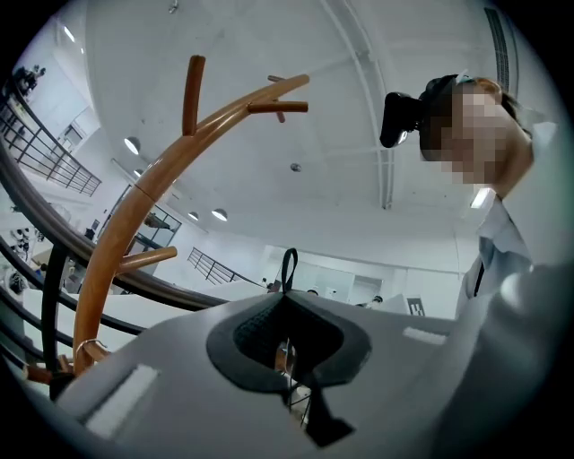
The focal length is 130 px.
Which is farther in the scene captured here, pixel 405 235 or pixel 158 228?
pixel 158 228

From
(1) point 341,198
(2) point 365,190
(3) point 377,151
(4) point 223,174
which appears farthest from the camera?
(4) point 223,174

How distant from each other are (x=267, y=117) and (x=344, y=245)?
2881 mm

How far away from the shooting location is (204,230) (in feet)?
19.73

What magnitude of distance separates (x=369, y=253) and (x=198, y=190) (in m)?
5.72

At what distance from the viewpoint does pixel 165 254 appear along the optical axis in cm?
15.8

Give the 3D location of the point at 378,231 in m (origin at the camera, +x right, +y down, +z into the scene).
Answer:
(1.924, 0.101, 2.449)

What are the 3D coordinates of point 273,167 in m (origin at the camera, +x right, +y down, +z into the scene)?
(-0.232, -1.396, 3.006)

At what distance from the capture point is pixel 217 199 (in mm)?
4681

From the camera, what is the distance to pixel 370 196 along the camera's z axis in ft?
8.74

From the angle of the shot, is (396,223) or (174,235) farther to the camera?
(174,235)

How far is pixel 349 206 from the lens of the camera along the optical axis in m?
3.01

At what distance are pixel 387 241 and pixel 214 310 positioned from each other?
3033mm

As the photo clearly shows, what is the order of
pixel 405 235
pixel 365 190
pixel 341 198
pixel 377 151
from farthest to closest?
pixel 341 198 > pixel 365 190 > pixel 405 235 > pixel 377 151

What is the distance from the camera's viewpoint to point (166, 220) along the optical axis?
4.88 meters

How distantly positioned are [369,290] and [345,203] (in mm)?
2765

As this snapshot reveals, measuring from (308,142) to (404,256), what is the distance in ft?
9.05

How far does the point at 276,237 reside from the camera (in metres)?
3.62

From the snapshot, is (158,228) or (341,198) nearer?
(341,198)

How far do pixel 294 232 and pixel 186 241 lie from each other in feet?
16.82

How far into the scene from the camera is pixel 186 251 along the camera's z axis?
5275 mm

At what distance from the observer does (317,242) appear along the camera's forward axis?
119.00 inches

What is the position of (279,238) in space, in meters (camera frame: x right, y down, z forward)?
(-0.122, 0.297, 3.565)
